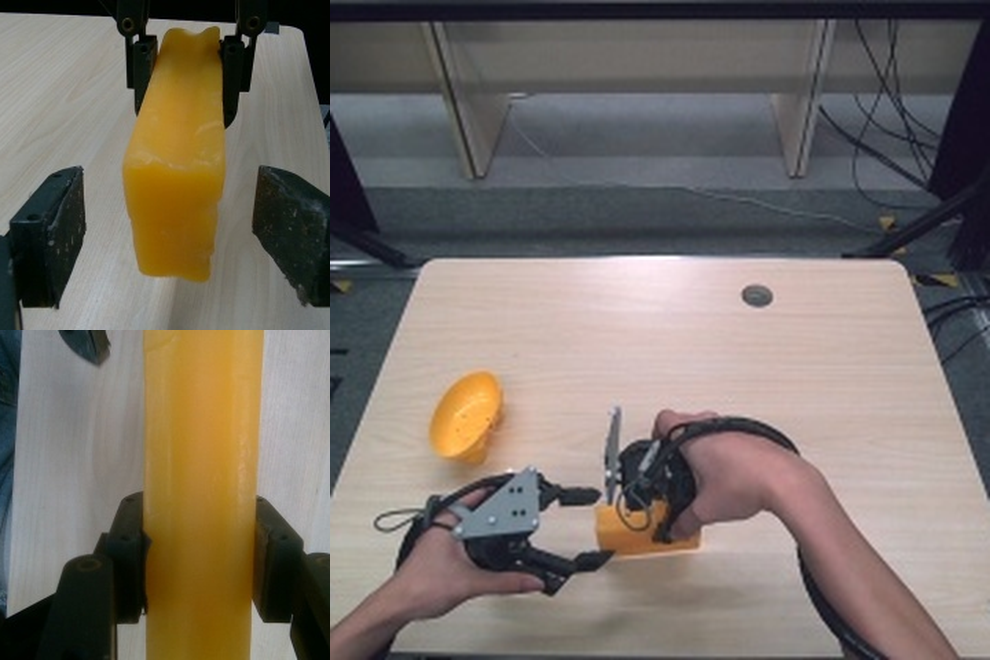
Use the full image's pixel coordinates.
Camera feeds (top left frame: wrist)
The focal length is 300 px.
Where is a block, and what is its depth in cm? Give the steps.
Position in the image: (177, 179)
Opposite edges: (125, 154), (224, 154)
Size in pixels = 224 - 125 = 99 px
True size ≈ 3.2 cm
Depth = focal length × true size / size in pixels = 300 × 3.2 / 99 = 9.7 cm
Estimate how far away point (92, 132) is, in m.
0.29
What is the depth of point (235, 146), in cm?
26.6
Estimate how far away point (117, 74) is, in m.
0.37
